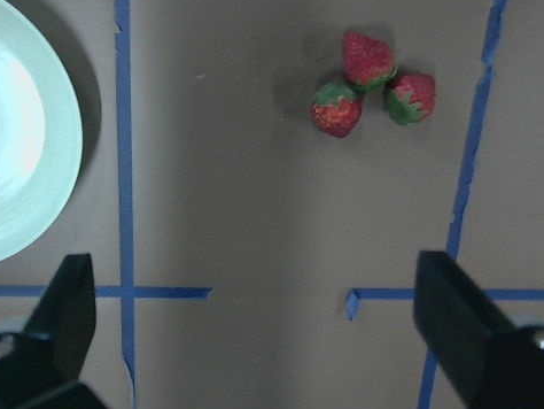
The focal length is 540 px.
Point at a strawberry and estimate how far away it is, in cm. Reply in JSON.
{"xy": [370, 68], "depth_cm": 32.4}
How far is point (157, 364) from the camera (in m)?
0.425
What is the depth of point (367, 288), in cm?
40.4
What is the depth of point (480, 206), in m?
0.384
